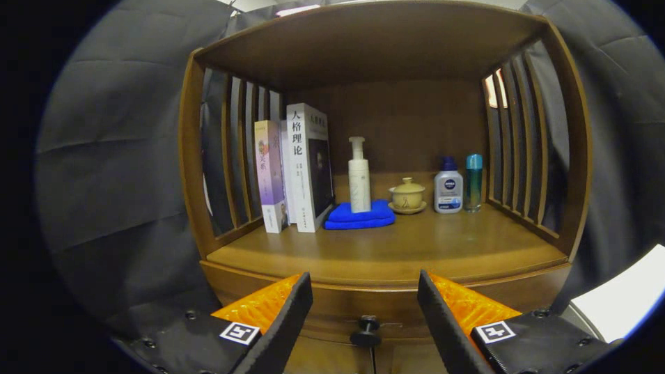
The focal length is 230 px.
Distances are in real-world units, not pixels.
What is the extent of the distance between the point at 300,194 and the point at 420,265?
0.24 metres

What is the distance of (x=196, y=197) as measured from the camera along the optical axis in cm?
29.8

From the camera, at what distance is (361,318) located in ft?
0.75

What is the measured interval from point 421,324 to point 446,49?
47.9cm

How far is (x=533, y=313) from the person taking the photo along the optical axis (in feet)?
0.17

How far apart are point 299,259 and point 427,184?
1.206ft

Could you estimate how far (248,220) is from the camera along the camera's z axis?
430 millimetres

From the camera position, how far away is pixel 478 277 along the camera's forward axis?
0.20 meters

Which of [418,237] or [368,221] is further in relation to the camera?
[368,221]

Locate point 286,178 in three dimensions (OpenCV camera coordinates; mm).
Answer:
(-86, -18, 421)

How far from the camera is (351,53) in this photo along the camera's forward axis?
0.34 meters

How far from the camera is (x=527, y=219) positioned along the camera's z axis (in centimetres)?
27.7

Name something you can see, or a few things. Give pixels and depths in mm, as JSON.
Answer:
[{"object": "slim teal bottle", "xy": [473, 180], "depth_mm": 400}, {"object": "wooden cabinet", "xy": [377, 135], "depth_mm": 527}, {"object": "white pump bottle", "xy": [358, 180], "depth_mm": 452}, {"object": "squat lidded ceramic cup", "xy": [407, 196], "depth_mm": 438}, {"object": "smooth wooden table", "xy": [391, 246], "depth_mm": 311}, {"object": "drawer", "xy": [367, 307], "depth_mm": 226}]

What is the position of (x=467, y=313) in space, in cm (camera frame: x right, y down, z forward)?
(6.1, 7.1, 7.9)

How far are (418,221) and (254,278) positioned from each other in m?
0.31

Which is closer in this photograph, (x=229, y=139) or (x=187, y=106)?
(x=187, y=106)

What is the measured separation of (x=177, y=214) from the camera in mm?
721

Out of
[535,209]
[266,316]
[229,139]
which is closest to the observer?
[266,316]
